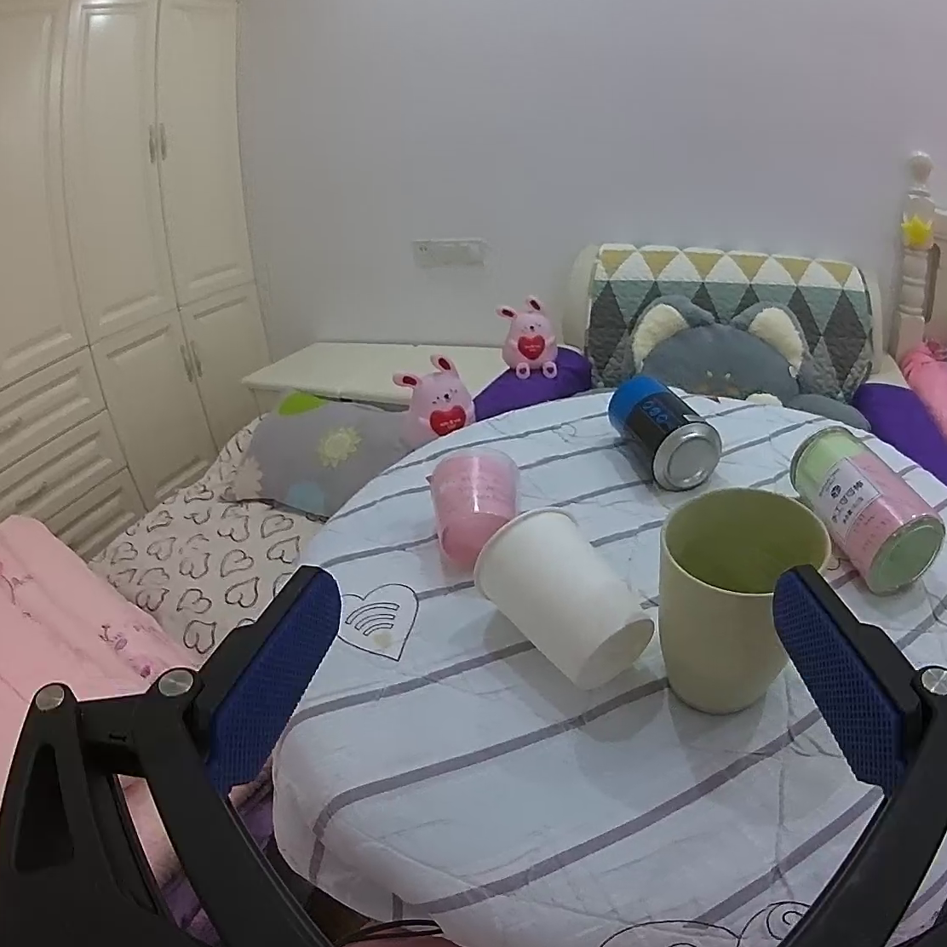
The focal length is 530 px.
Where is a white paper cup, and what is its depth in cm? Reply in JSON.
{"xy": [543, 574], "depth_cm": 26.6}
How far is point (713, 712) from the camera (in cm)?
23.5
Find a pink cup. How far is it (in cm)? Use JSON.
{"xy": [477, 482], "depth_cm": 35.5}
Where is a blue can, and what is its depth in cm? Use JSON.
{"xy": [675, 447], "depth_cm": 41.2}
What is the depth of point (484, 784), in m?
0.204
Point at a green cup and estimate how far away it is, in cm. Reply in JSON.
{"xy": [727, 543], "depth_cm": 25.4}
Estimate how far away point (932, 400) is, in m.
0.895
